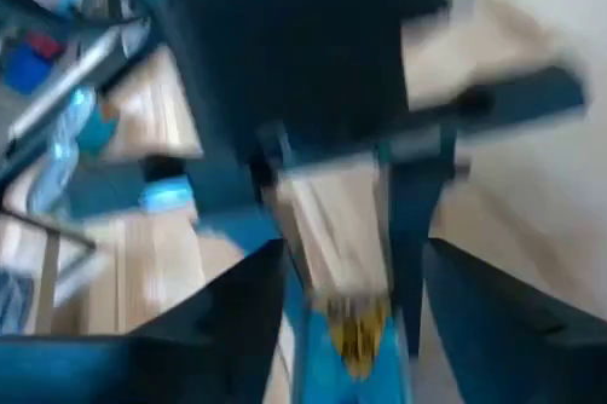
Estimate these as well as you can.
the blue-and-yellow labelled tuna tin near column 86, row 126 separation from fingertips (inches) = 17
